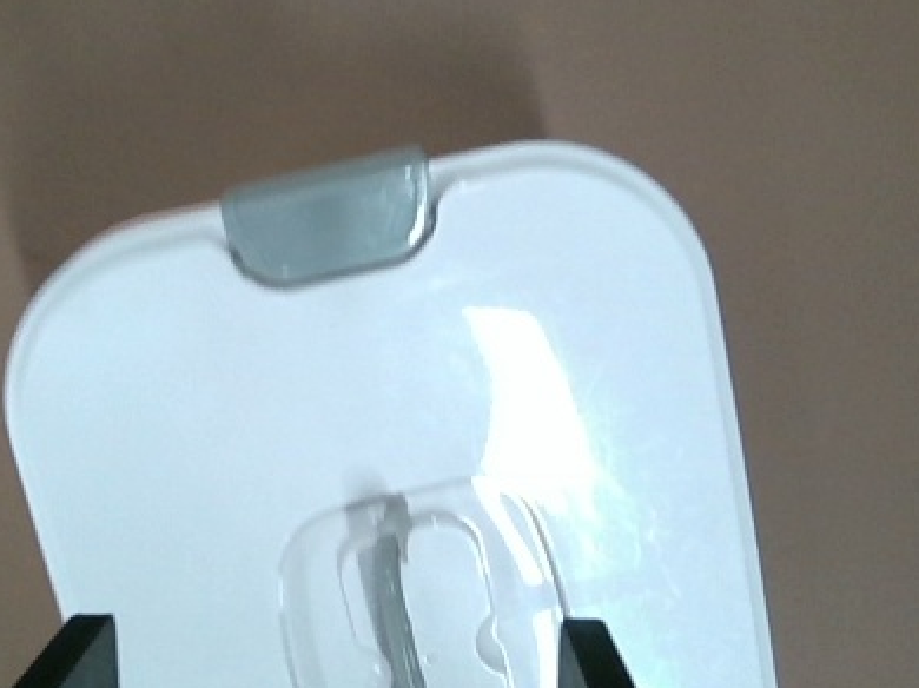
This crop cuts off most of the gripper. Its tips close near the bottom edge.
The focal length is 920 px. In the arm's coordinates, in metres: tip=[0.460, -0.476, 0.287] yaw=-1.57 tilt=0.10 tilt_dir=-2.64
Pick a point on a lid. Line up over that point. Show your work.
Lid: pixel (196, 420)
Going straight down, the gripper lands at: (342, 452)
Gap right in the picture ≈ -0.047 m
Gap up in the picture ≈ 0.013 m
Picture right, in the arm's axes = (cos(yaw), sin(yaw)) = (cos(-1.57), sin(-1.57)) = (0.001, -1.000)
Picture up, in the arm's axes = (-sin(yaw), cos(yaw)) = (1.000, 0.001)
Move = gap right × picture right + gap up × picture up = -0.047 × (0.001, -1.000) + 0.013 × (1.000, 0.001) = (0.013, 0.047) m
New position = tip + move = (0.460, -0.476) + (0.013, 0.047) = (0.473, -0.429) m
Distance to move = √(0.013² + 0.047²) = 0.049 m
Lined up already (within 0.02 m)? 0.049 ≥ 0.02, so no
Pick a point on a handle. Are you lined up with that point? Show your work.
Handle: pixel (411, 679)
Going straight down, the gripper lands at: (342, 452)
Gap right in the picture ≈ 0.021 m
Gap up in the picture ≈ -0.083 m
Picture right, in the arm's axes = (cos(yaw), sin(yaw)) = (cos(-1.57), sin(-1.57)) = (0.001, -1.000)
Picture up, in the arm's axes = (-sin(yaw), cos(yaw)) = (1.000, 0.001)
Move = gap right × picture right + gap up × picture up = 0.021 × (0.001, -1.000) + (-0.083) × (1.000, 0.001) = (-0.083, -0.021) m
New position = tip + move = (0.460, -0.476) + (-0.083, -0.021) = (0.377, -0.497) m
Distance to move = √((-0.083)² + (-0.021)²) = 0.086 m
Lined up (within 0.02 m)? 0.086 ≥ 0.02, so no
